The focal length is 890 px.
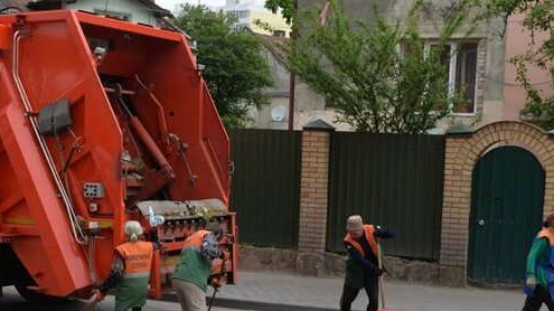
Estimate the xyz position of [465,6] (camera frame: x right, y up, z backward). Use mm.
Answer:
(2736, 2163, -13057)

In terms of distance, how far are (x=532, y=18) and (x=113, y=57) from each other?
24.0 ft

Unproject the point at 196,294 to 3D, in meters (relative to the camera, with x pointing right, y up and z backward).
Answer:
(-0.71, -1.23, -7.82)

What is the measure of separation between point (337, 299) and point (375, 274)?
183 centimetres

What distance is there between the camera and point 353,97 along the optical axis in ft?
41.7

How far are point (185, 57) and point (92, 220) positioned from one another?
6.94ft

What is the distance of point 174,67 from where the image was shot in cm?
884

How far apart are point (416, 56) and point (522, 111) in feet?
12.7

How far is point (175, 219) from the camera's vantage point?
807 cm

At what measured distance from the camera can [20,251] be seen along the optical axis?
792 centimetres

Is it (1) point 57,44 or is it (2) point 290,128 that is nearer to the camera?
(1) point 57,44

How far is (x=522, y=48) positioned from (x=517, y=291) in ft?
19.9

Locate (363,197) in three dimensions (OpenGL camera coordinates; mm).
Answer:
(1220, -598, -12564)

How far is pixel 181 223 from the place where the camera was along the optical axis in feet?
26.8

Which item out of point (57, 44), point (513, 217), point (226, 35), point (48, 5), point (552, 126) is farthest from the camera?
point (226, 35)

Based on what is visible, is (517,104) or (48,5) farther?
(517,104)

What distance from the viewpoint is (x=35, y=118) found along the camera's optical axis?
760 cm

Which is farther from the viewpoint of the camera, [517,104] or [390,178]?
[517,104]

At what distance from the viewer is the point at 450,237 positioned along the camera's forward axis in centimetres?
1187

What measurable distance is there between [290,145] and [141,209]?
17.8 feet

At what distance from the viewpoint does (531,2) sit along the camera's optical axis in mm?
14565

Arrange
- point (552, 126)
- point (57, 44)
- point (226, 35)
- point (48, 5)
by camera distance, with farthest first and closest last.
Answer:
point (226, 35), point (552, 126), point (48, 5), point (57, 44)

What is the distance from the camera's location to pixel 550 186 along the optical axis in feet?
37.5
